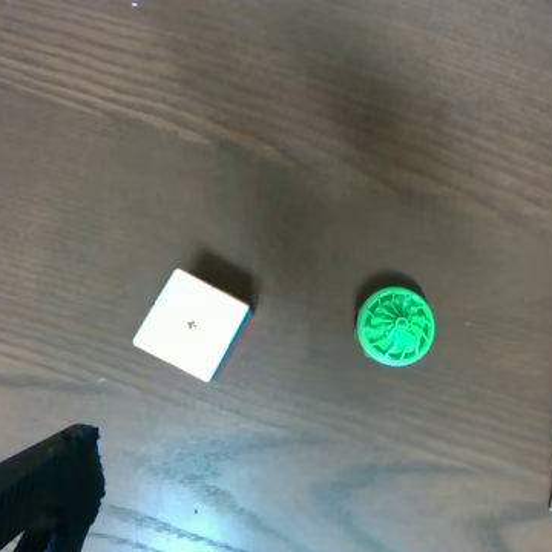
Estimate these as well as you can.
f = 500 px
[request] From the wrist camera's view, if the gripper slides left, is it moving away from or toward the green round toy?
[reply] away from
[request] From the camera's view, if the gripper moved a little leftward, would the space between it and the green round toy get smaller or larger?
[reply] larger
